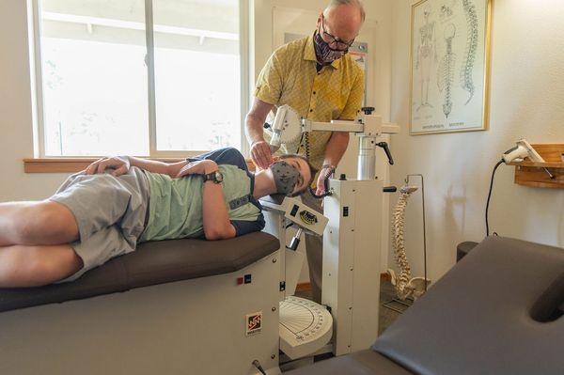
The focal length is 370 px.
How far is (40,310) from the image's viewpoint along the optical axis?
958 millimetres

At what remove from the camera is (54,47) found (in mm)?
2041

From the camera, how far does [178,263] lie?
1.06 m

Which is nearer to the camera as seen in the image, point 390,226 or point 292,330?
point 292,330

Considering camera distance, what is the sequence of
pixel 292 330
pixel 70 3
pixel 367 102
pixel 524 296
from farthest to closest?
pixel 367 102 > pixel 70 3 > pixel 292 330 > pixel 524 296

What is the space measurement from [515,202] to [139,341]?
174 centimetres

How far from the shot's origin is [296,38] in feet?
7.88

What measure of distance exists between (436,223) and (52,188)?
2.21 m

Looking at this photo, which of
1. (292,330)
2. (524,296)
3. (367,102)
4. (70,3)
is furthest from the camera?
(367,102)

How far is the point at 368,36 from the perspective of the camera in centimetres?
260

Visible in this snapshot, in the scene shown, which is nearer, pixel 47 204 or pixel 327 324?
pixel 47 204

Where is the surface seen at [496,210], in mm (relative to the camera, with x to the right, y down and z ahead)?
(1097, 115, 1882)

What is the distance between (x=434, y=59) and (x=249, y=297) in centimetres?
180

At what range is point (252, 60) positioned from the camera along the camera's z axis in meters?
2.36

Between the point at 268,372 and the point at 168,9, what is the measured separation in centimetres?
207

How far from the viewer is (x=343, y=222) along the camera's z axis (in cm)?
151

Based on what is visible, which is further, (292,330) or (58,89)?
(58,89)

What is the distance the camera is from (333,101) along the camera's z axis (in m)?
1.78

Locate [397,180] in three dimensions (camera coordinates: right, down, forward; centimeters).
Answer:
(81, -5, 260)

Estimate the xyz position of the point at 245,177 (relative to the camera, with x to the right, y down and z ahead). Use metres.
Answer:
(-0.15, -0.04, 1.53)

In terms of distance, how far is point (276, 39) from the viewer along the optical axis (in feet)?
7.73

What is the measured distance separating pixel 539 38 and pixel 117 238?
1928 mm

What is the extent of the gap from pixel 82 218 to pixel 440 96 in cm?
199
